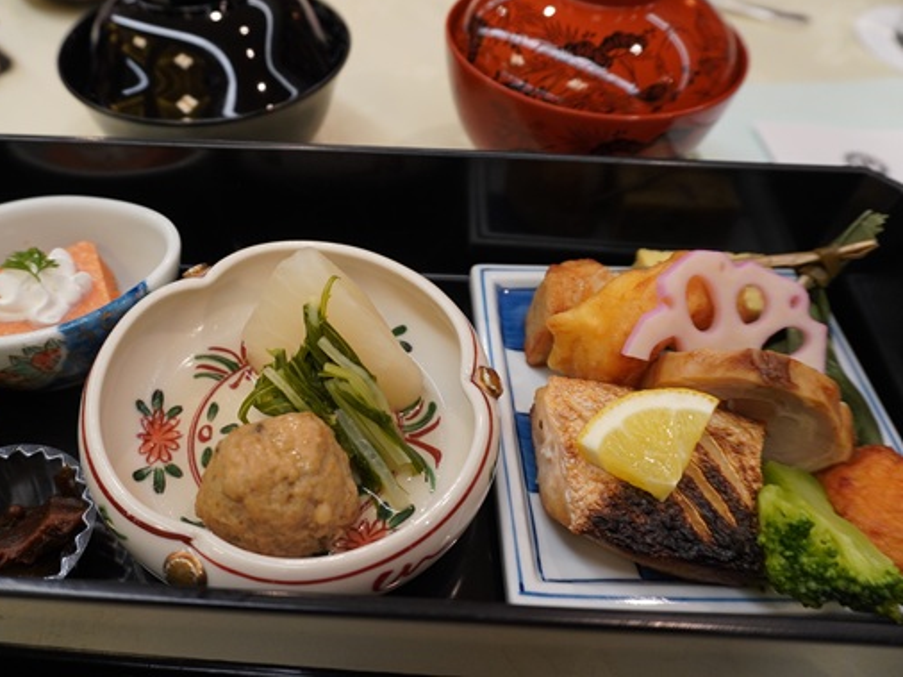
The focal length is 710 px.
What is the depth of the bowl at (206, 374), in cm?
21.8
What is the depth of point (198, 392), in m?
0.194
